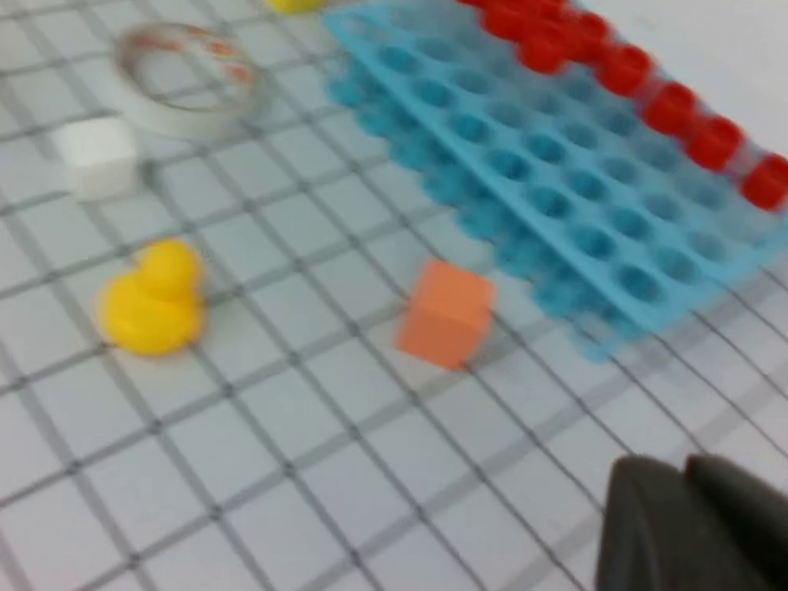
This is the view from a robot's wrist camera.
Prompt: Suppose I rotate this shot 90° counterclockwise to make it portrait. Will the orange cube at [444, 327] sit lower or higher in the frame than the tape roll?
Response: Higher

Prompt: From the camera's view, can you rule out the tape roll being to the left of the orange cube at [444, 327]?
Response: No

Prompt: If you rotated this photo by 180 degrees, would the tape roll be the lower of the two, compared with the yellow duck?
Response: Yes

